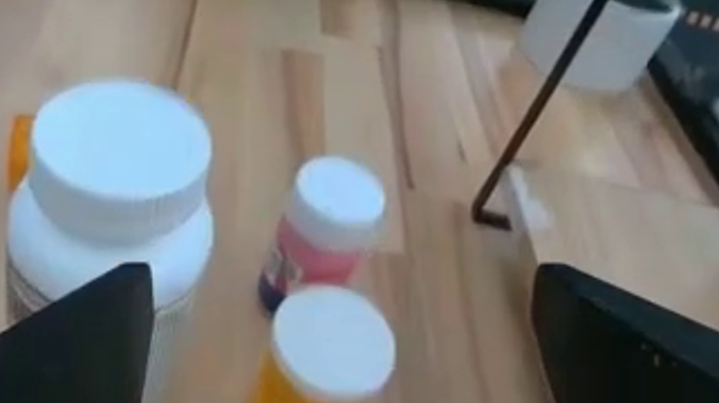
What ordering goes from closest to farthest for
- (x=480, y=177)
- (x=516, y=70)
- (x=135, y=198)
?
(x=135, y=198)
(x=480, y=177)
(x=516, y=70)

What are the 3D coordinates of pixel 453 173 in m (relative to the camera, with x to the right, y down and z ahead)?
(0.057, -0.018, 0.459)

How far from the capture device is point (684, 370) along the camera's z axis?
3.05 inches

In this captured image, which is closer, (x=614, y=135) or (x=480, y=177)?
(x=480, y=177)

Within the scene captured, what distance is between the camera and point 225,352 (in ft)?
1.038

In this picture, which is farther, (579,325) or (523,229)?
(523,229)

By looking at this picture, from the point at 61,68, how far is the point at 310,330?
25.2cm

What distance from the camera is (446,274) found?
0.395 m

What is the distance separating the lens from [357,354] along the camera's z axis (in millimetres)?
258

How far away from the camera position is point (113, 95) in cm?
21.4

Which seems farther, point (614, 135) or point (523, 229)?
point (614, 135)

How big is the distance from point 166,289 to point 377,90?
1.011ft

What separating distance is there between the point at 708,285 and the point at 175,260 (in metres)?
0.283

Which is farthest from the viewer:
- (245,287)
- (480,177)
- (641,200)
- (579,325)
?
(480,177)

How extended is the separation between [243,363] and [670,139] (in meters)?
0.403

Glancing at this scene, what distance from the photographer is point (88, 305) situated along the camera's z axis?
8.6 cm

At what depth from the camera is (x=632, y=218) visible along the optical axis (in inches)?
15.88

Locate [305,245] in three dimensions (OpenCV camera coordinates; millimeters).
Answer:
(-23, 18, 300)

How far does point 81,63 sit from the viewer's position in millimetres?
420

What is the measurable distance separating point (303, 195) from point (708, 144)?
1.283 ft

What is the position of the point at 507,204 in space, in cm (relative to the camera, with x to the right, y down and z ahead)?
(7.7, 0.1, 39.7)

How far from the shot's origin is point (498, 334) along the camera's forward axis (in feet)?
1.231

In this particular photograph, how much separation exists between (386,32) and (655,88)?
23.8 cm
